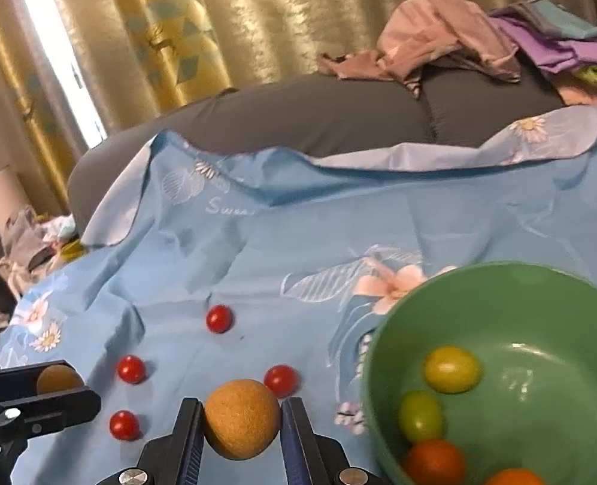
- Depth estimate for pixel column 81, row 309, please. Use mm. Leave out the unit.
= 477
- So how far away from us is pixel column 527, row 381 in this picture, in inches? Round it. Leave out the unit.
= 9
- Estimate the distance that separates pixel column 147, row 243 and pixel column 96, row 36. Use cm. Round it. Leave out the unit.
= 79
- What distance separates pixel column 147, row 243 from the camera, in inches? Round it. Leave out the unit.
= 24
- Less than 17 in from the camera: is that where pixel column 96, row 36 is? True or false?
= False.
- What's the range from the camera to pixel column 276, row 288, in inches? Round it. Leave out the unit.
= 15
